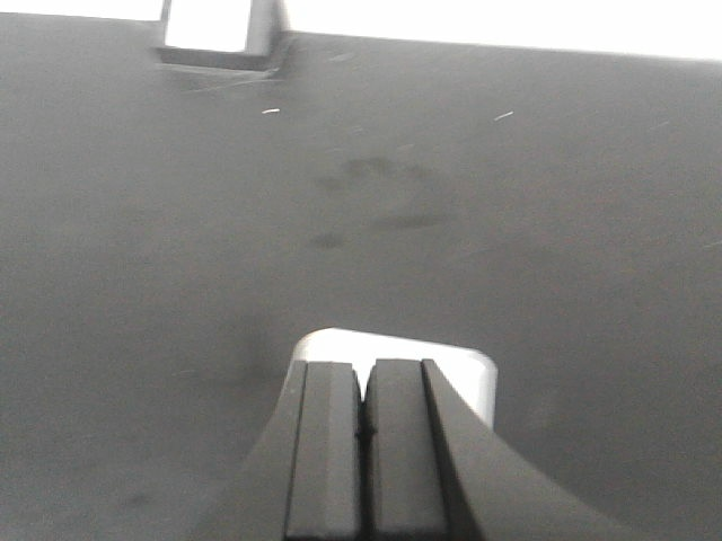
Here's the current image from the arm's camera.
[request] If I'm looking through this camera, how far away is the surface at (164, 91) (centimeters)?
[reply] 68.0
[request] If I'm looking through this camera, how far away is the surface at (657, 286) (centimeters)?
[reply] 48.4
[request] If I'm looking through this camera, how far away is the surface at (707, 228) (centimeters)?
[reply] 52.1
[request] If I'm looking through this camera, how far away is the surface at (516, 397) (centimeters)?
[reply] 42.9
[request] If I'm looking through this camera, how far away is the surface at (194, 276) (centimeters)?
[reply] 51.0
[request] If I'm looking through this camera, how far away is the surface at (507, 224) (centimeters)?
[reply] 53.2
